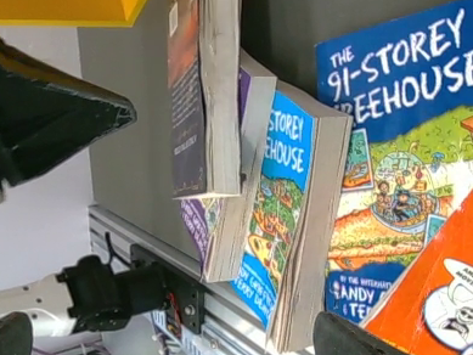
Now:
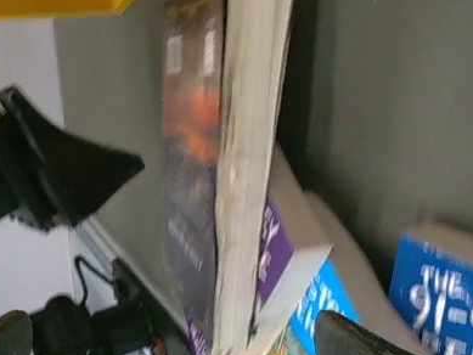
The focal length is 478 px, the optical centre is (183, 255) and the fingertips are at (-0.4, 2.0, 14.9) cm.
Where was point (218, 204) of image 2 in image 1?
[203, 75]
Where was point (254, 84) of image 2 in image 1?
out of view
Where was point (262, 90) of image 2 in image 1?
out of view
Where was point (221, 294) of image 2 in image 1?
[211, 143]
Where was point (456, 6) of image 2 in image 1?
out of view
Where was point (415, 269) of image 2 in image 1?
[327, 62]
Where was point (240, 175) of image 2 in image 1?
[217, 51]
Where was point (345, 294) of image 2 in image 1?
[294, 104]
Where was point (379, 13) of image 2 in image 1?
out of view
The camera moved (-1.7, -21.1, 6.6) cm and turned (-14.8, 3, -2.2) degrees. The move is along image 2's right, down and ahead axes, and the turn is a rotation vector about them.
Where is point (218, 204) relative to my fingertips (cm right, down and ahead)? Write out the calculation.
Same point in image 1: (203, 75)
Lens distortion: small
With the camera's turn undone = (203, 75) rotated by (14.8, -3, 2.2) degrees = (189, -84)
Parallax in y = -84 − 204 = -288 px
Pixels from centre = -84 − 255 = -339 px
Depth = (focal length × move down − pixels from centre × move ahead) / parallax = (478 × (-21.1) − (-339) × 6.6) / (-288) = (-10085.8 − (-2237.4)) / (-288) = -7848.4 / (-288) = 27.3 cm
Right of the camera = (x − centre x) × depth / focal length = (218 − 183) × 27.3 / 478 = 2.0 cm
Down from the camera = (y − centre y) × depth / focal length = (204 − 255) × 27.3 / 478 = -2.9 cm
Offset = (right, down, depth) − fingertips = (2.0, -2.9, 27.3) − (-0.4, 2.0, 14.9) = (2.4, -4.9, 12.4) cm
Would closing now pinch that exact spot? no
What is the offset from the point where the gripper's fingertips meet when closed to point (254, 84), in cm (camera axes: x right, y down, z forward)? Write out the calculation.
Same point in image 1: out of view, so can't triangulate
Estimated depth ≈ 24.4 cm
Right of the camera = (x − centre x) × depth / focal length = (254 − 183) × 24.4 / 478 = 3.6 cm
Down from the camera = (y − centre y) × depth / focal length = (84 − 255) × 24.4 / 478 = -8.7 cm
Offset = (right, down, depth) − fingertips = (3.6, -8.7, 24.4) − (-0.4, 2.0, 14.9) = (4.0, -10.7, 9.5) cm
Would closing now pinch that exact spot? no
